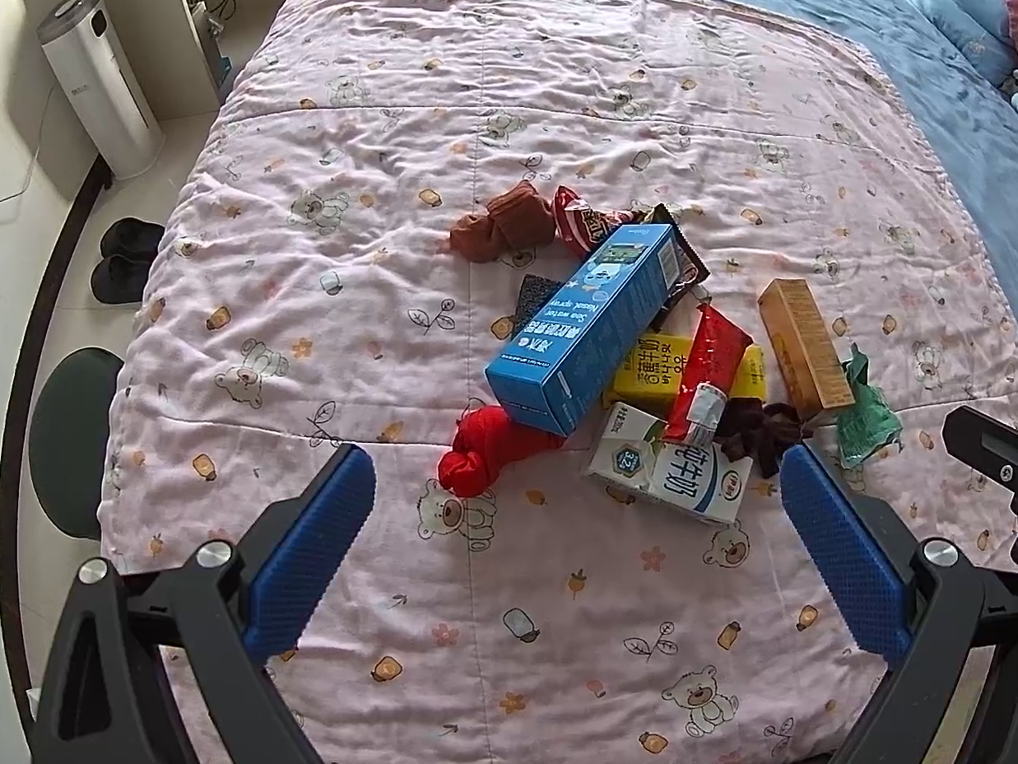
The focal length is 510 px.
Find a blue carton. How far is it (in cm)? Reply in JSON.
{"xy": [559, 364], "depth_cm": 28.3}
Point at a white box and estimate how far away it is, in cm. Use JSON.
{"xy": [700, 482], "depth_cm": 32.8}
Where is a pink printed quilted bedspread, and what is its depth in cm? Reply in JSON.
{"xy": [545, 649], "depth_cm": 28.7}
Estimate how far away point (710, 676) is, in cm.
29.0
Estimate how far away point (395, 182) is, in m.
0.445
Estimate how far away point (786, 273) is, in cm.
47.2
